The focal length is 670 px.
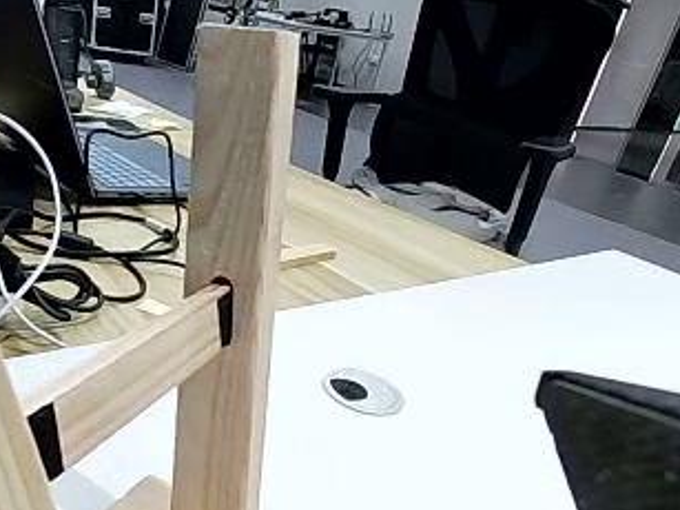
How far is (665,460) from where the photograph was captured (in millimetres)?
73

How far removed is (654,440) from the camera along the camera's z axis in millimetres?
76

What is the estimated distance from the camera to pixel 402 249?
87.7cm

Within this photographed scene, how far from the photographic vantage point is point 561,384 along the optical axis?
0.095 meters

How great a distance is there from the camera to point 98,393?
0.159m

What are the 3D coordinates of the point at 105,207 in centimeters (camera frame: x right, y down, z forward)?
(-27.6, -5.9, 77.4)

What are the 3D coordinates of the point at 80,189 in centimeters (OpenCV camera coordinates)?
(-29.5, -7.7, 75.0)

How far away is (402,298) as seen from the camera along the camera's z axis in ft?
2.300

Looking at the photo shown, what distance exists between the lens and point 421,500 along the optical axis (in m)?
0.390

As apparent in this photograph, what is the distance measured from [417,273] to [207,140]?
597mm

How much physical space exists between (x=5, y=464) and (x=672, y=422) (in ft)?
0.429

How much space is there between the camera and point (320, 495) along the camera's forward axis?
0.368m

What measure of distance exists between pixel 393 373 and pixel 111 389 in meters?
0.390

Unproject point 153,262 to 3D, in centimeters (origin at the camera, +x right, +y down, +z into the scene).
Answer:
(-18.3, 0.5, 65.0)

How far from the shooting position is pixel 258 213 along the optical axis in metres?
0.230

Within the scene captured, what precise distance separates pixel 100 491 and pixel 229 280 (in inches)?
6.24
